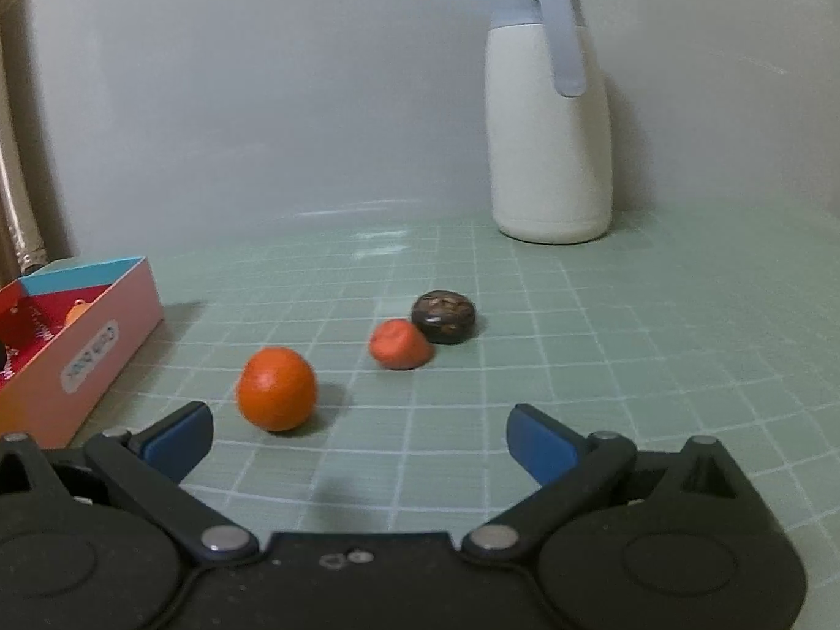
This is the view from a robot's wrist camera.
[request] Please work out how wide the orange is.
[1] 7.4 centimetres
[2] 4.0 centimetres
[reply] [2] 4.0 centimetres
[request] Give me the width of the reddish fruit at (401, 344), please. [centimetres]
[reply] 3.0 centimetres
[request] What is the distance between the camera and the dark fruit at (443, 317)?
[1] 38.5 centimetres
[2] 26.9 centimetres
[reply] [2] 26.9 centimetres
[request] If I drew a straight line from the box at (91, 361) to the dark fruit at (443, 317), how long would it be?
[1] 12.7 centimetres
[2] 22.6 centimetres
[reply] [2] 22.6 centimetres
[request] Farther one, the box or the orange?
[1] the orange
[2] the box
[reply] [2] the box
